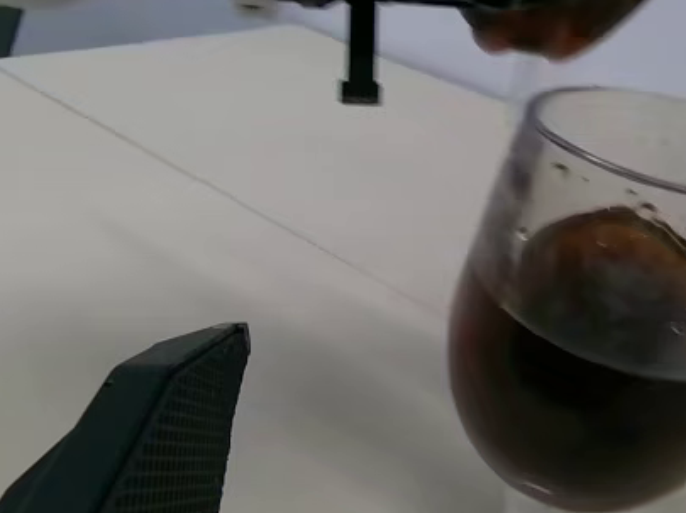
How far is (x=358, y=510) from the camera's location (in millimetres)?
259

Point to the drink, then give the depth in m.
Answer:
(575, 400), 0.131 m

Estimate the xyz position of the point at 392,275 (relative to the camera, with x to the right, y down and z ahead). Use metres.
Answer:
(0.031, 0.012, 0.418)

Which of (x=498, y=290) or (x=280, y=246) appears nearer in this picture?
(x=498, y=290)

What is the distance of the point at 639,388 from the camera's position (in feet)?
0.41

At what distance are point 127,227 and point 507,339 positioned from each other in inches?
13.42

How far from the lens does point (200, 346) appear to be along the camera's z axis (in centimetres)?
8.7

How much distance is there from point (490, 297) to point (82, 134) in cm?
48.2

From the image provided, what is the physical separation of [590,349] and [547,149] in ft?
0.14

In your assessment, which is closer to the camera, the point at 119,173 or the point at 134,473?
the point at 134,473

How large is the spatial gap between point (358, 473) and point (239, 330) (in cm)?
19.2

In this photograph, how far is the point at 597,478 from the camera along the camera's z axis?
0.14 meters

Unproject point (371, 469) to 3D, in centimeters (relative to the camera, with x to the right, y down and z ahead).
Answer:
(1.2, 8.9, 27.6)

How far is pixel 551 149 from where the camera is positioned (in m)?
0.14

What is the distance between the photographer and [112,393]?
0.242ft

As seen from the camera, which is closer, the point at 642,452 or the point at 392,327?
the point at 642,452

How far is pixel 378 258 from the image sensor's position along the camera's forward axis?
0.43m

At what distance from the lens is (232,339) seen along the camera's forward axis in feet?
0.32
